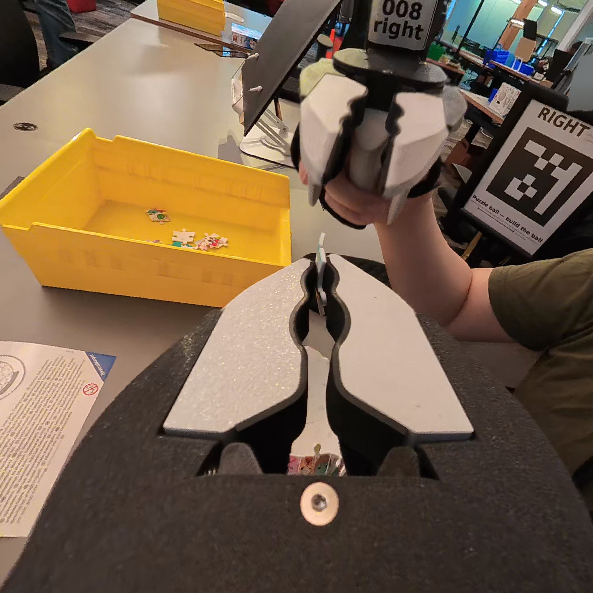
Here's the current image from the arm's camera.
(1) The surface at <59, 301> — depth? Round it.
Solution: Roughly 38 centimeters from the viewpoint.
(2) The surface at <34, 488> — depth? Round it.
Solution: Roughly 27 centimeters from the viewpoint.
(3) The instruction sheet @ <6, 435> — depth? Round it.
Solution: Roughly 29 centimeters from the viewpoint.
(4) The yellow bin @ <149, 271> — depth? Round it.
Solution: Roughly 36 centimeters from the viewpoint.
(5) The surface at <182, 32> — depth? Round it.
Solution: Roughly 140 centimeters from the viewpoint.
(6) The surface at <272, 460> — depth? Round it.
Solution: Roughly 29 centimeters from the viewpoint.
